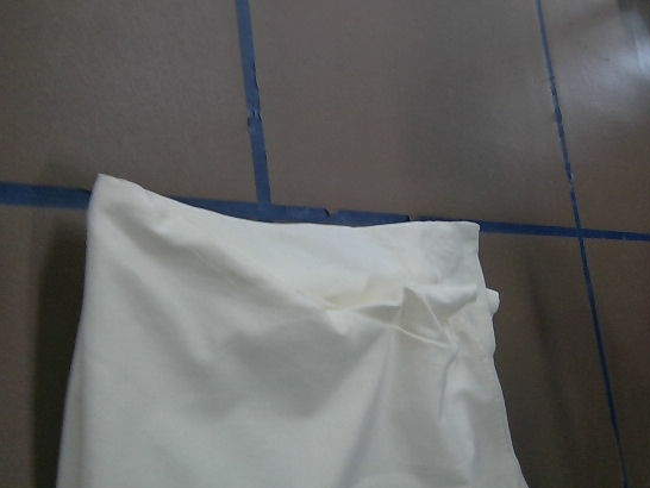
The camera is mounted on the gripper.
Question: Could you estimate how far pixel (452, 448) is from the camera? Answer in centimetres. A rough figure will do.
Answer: 39 cm

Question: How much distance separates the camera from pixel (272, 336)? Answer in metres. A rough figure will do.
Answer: 0.29 m

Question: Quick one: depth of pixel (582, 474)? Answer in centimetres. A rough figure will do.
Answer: 50 cm

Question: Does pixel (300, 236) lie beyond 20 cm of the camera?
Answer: yes

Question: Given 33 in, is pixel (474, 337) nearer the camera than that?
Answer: yes

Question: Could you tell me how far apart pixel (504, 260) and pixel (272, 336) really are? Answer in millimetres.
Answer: 270 mm

